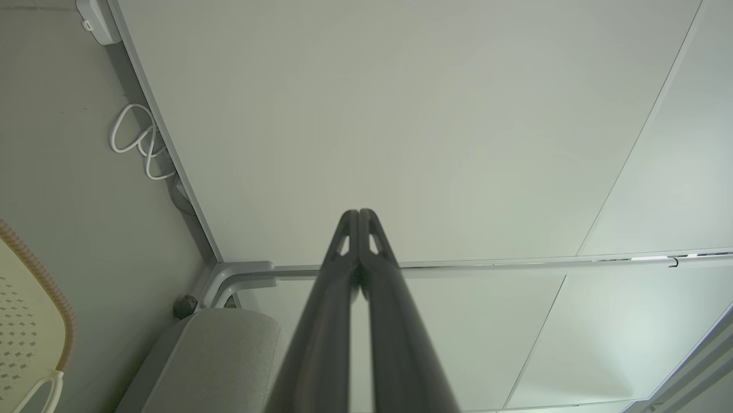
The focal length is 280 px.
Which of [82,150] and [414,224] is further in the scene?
[414,224]

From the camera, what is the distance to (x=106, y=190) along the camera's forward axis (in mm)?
583

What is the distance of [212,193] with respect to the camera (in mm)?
775

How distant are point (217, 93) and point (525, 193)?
0.83 metres

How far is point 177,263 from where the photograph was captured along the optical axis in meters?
0.80

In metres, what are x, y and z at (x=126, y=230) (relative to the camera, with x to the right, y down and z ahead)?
(-0.561, 0.076, 0.634)

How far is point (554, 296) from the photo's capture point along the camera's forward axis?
3.240 ft

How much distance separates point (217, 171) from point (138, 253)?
271 mm

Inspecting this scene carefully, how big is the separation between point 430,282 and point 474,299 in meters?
0.19

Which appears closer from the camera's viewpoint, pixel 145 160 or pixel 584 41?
pixel 584 41

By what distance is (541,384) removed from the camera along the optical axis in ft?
4.44

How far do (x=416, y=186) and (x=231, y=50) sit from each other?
0.54 m

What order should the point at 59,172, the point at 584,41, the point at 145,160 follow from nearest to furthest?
the point at 59,172 < the point at 584,41 < the point at 145,160

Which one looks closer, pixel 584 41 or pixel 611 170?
pixel 584 41

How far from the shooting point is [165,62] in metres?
0.59

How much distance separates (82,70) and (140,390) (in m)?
0.65

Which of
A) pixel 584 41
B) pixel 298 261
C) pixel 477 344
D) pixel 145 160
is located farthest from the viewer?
pixel 477 344

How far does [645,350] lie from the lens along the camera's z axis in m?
1.19

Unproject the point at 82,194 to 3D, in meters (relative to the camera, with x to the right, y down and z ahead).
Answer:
(-0.565, -0.007, 0.529)

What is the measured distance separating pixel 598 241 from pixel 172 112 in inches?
50.19

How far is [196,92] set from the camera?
627mm

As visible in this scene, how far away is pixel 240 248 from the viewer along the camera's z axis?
0.89 m

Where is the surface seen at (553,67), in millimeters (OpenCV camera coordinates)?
(410, -287, 608)
